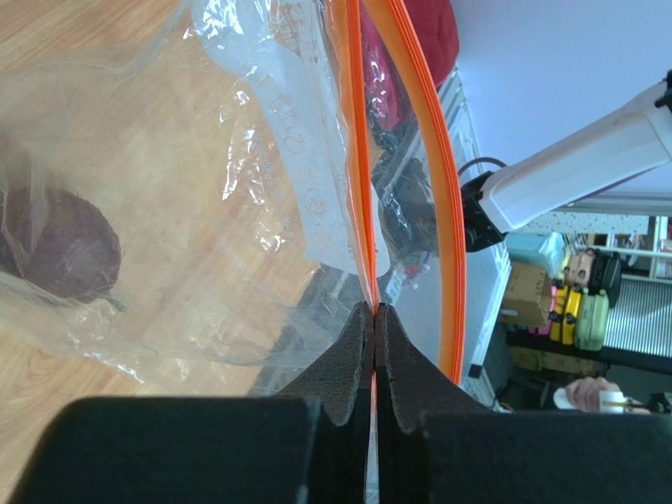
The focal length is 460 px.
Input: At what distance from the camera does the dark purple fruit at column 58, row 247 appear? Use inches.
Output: 11.1 inches from the camera.
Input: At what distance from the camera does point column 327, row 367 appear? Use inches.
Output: 3.6 inches from the camera.
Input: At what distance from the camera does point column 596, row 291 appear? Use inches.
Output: 142.4 inches from the camera.
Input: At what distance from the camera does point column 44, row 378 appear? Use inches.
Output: 11.1 inches from the camera.
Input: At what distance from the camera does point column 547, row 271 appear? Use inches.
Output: 131.8 inches from the camera.
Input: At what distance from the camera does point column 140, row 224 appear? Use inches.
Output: 12.6 inches from the camera.
